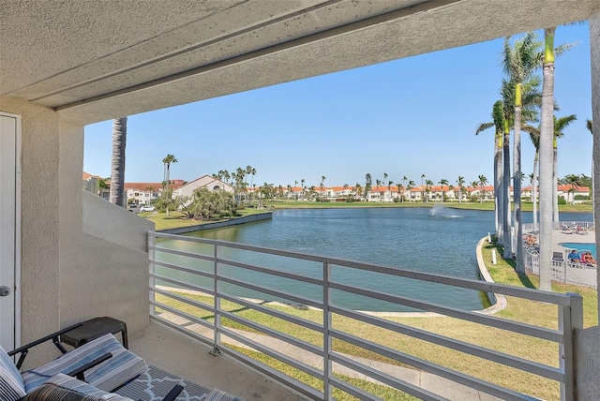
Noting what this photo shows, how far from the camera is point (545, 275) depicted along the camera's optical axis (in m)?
9.34

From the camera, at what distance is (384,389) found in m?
2.65

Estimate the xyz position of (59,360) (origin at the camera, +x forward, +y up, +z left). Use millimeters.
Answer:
(1854, -953, 1434)

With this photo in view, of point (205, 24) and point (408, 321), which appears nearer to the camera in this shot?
point (205, 24)

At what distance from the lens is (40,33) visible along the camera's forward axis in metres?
1.32

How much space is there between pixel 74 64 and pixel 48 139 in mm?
1204

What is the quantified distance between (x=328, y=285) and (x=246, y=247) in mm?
821

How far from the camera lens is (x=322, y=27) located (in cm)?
133

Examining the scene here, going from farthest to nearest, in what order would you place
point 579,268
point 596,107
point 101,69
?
point 579,268 > point 101,69 > point 596,107

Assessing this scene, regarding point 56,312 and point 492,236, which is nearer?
point 56,312

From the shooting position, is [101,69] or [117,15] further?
[101,69]

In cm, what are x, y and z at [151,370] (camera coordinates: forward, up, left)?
(211, -115, 101)

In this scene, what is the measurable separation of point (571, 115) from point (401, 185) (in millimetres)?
59832

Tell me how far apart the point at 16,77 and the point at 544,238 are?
1137cm

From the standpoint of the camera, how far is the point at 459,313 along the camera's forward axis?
1.60 metres

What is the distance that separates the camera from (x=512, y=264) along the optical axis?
14.1 meters

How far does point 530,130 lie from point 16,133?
2074cm

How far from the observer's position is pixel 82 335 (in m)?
2.44

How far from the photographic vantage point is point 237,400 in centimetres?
152

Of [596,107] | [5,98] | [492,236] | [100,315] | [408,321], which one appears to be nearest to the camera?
[596,107]

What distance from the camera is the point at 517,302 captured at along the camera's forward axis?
7.61 m

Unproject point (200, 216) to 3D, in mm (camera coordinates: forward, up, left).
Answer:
(30078, -1587, 9657)

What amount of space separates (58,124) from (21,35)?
1489mm
